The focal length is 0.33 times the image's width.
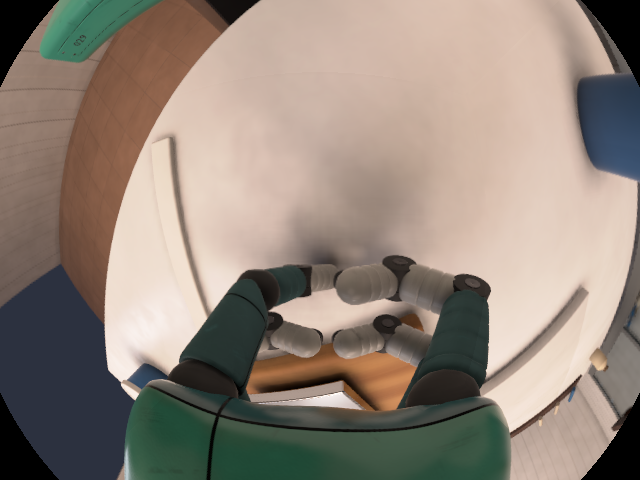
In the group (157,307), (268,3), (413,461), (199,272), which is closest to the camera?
(413,461)

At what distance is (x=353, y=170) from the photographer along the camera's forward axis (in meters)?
0.116

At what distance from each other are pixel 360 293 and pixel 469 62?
16.2 centimetres

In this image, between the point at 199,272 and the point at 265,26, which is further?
the point at 199,272

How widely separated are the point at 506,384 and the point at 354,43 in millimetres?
419

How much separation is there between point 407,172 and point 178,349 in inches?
11.35

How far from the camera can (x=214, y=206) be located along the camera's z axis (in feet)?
0.420

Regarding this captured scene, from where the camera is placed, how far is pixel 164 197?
0.396 feet

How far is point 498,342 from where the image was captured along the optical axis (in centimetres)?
16.5

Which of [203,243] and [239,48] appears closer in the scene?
[239,48]

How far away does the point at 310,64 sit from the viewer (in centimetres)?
9.4

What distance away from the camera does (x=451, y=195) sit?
116 mm

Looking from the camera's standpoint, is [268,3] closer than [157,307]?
Yes

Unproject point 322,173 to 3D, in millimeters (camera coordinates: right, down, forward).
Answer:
(1, -38, 118)

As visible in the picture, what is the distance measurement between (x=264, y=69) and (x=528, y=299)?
30.6cm

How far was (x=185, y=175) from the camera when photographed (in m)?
0.121

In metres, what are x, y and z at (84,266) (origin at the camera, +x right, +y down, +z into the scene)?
(-2.725, 0.307, 1.365)

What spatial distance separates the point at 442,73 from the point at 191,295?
24.2 cm

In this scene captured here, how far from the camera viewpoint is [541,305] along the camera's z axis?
146 millimetres

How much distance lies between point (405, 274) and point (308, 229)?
66mm

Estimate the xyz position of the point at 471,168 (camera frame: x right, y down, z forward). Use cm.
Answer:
(9.8, -4.6, 10.9)

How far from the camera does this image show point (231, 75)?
0.317ft

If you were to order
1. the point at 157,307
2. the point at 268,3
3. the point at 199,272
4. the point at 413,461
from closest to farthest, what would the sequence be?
the point at 413,461 → the point at 268,3 → the point at 199,272 → the point at 157,307
